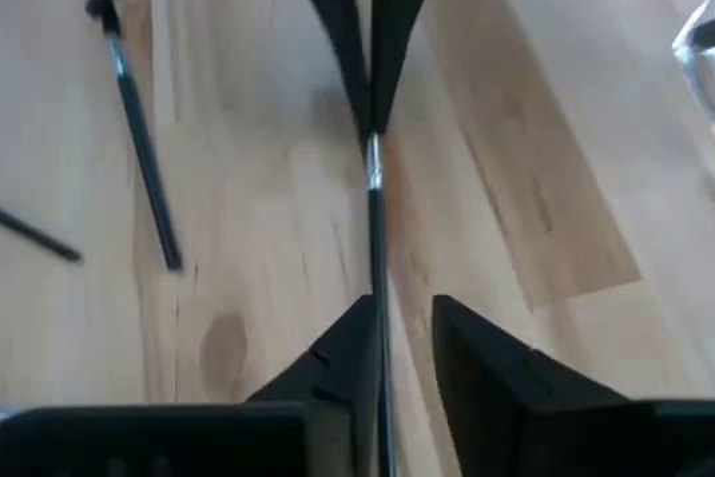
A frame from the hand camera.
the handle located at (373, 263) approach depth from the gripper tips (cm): 5.5
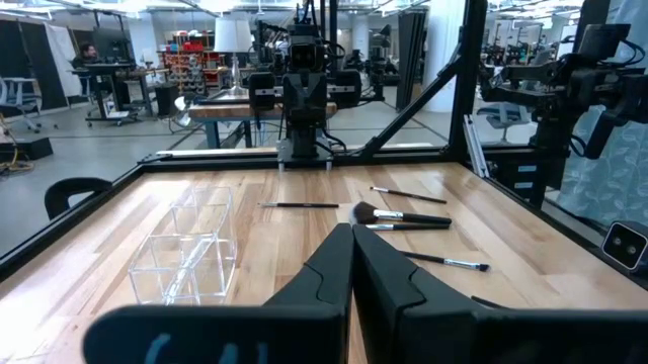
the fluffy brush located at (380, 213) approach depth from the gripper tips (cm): 36.6
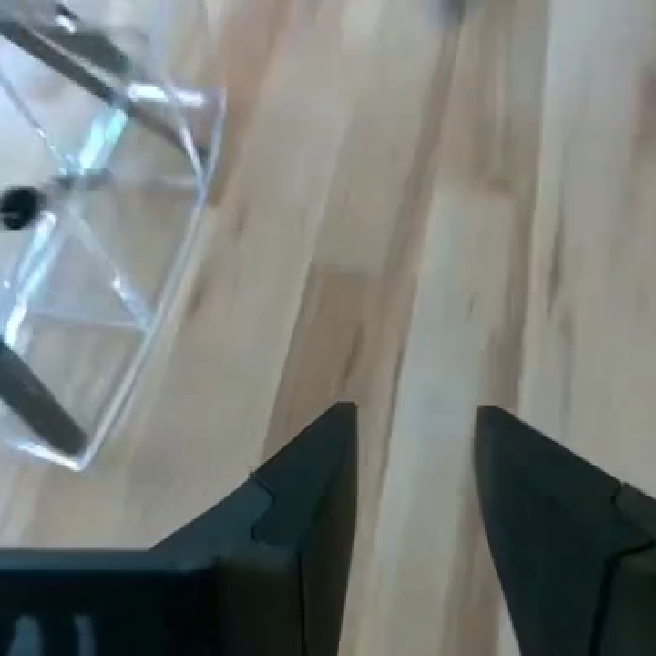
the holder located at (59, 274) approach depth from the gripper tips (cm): 13.4
